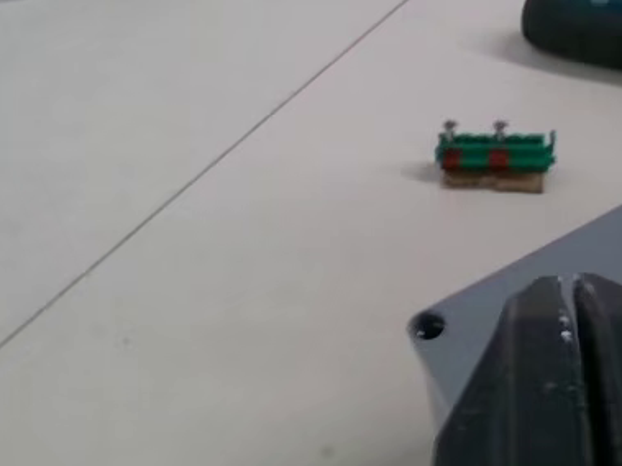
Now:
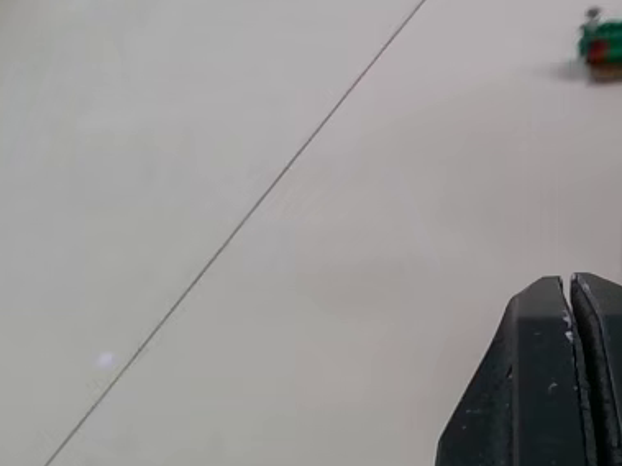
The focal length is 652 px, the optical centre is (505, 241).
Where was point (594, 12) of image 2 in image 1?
[451, 124]
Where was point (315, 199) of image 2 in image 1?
[159, 266]
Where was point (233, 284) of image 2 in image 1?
[54, 345]
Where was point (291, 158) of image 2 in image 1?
[141, 223]
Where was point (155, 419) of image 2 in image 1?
out of view
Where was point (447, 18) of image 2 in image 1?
[321, 109]
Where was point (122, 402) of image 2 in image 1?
out of view
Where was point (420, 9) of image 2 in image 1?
[297, 96]
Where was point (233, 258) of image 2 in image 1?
[59, 318]
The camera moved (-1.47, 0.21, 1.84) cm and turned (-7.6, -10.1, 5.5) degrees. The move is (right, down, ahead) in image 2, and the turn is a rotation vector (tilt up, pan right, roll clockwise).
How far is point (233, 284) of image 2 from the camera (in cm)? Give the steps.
In image 1: (54, 345)
Lens distortion: too large to triangulate
Depth by eye ≈ 21.8 cm
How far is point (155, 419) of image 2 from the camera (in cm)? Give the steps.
In image 1: out of view, so can't triangulate
Depth by eye ≈ 19.1 cm
